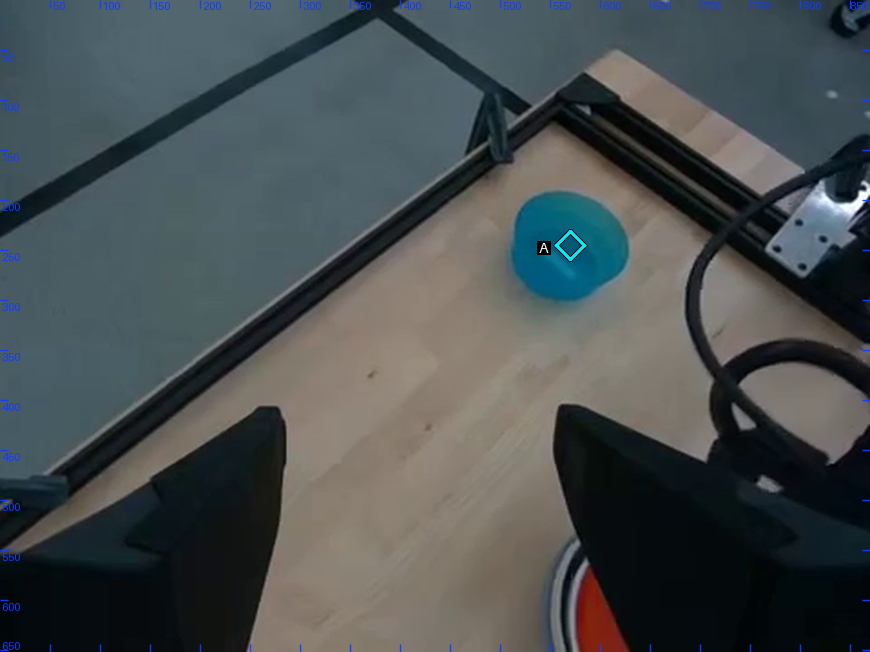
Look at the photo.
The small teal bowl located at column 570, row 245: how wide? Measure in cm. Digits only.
12.0
